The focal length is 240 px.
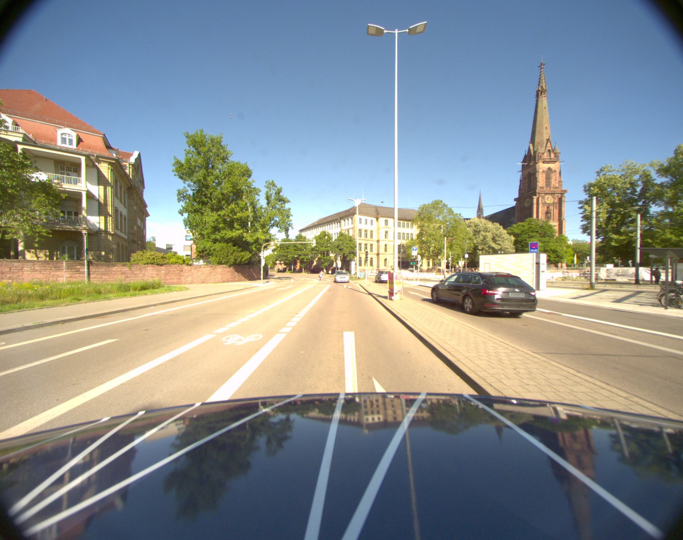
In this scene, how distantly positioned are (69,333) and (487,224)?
245ft

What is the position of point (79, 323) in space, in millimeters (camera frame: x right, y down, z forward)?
(-9305, 1793, 8463)

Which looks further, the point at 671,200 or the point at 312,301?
the point at 671,200

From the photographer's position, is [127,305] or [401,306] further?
[127,305]

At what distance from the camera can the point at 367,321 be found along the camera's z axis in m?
7.82

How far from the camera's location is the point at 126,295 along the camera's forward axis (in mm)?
14269

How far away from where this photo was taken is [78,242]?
28699 mm

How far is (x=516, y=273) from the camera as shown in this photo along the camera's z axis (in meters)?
17.9

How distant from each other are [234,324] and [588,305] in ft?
49.9

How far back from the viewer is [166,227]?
74.8m

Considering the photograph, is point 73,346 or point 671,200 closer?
point 73,346

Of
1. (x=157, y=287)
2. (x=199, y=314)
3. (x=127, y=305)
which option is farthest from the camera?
(x=157, y=287)

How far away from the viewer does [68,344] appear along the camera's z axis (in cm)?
599

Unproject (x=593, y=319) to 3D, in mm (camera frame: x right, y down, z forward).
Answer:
(8738, 1625, 8348)

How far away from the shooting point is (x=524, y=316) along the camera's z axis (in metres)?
7.05

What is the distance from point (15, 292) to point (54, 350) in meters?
9.12

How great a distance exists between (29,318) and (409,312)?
44.9ft

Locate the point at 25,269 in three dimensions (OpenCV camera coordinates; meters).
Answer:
(-23.82, -0.25, 18.03)

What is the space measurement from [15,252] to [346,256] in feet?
186

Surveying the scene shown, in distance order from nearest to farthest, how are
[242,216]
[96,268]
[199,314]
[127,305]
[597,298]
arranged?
[199,314], [127,305], [597,298], [96,268], [242,216]

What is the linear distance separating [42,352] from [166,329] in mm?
2403

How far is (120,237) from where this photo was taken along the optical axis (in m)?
33.4

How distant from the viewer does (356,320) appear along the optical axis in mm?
7992
